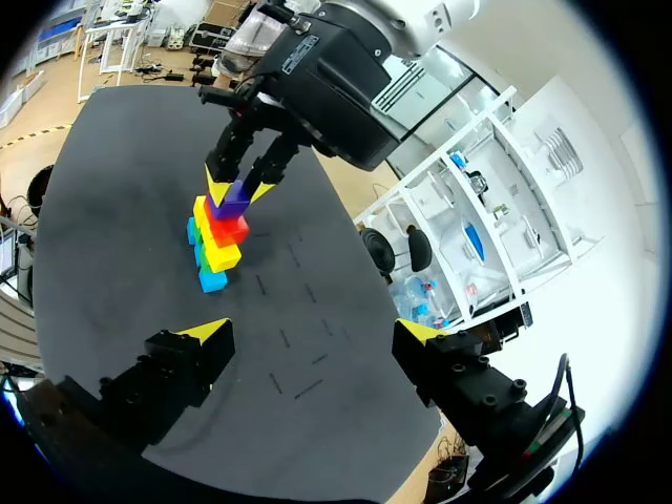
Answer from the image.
(1) Compute the depth of the purple cube at pixel (234, 195) in camera coordinates. (Unit: cm)
Solution: ~20.2 cm
(2) The purple cube at pixel (234, 195) to the spot at (190, 234), how far (cm)?
Solution: ~13.3 cm
(3) how far behind the spot at (161, 297), depth-wise, is the spot at (190, 111) (cm)?
Solution: ~17.6 cm
(4) the spot at (410, 71) further than 100 cm from cam
Yes or no?
Solution: yes
(5) Quick one: the spot at (190, 234) or the spot at (340, 172), which is farther out from the camera?
Solution: the spot at (340, 172)
(6) the spot at (416, 95) or the spot at (221, 387) nearer to camera
Solution: the spot at (221, 387)
